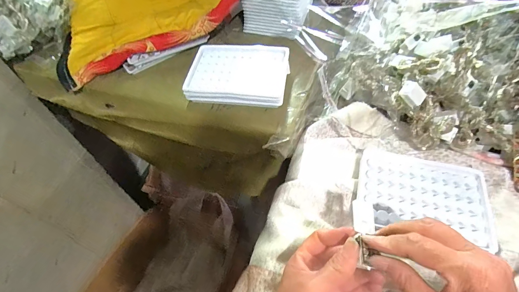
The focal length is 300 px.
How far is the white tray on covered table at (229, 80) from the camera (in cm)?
42.0
